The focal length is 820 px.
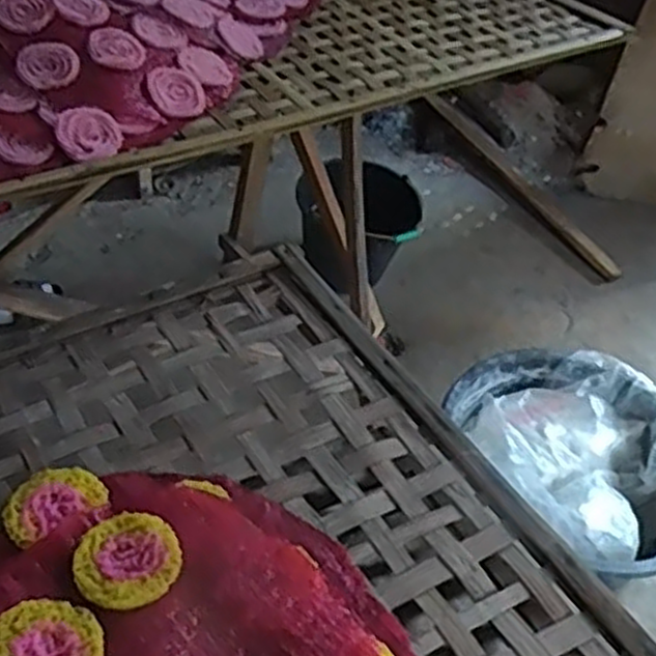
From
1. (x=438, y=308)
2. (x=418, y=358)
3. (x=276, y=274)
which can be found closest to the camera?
(x=276, y=274)

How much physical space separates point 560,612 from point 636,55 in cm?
184.2

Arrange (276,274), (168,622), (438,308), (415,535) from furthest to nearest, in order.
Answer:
(438,308), (276,274), (415,535), (168,622)

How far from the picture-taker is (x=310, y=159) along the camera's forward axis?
1.584 metres

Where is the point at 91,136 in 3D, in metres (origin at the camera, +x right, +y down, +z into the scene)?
(-0.281, -0.228, 0.956)

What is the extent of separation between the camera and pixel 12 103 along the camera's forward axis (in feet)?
3.135

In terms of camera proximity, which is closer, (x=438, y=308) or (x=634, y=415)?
(x=634, y=415)

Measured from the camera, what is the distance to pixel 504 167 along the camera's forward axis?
8.147ft

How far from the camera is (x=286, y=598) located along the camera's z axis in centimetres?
60.1

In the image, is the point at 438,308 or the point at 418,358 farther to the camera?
the point at 438,308

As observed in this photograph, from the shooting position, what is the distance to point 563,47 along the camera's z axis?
47.96 inches

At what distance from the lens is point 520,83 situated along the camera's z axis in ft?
8.601

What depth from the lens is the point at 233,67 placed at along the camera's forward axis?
1090mm

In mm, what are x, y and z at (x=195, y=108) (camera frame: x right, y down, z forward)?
(-170, -280, 1039)

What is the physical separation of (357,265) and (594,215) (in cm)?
107.1

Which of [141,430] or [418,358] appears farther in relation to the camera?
[418,358]

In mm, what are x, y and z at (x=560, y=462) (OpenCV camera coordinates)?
(441, 259, 1615)

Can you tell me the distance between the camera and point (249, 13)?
3.877 feet

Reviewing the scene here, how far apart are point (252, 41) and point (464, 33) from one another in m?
0.329

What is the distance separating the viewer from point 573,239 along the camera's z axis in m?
2.298

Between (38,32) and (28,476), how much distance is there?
604 millimetres

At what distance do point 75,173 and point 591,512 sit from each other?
109.2 centimetres

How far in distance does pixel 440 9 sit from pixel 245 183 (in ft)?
1.817
